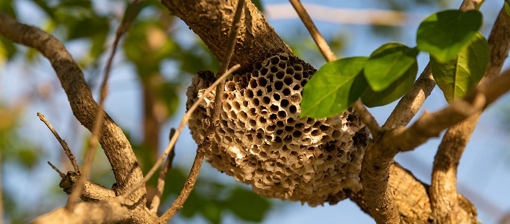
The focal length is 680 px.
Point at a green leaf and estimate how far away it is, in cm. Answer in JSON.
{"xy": [462, 69], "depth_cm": 41.3}
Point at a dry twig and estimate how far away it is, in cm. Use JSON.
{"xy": [61, 142], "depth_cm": 42.2}
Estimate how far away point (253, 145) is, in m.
0.476
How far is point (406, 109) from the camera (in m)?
0.434
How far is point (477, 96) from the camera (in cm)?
31.6
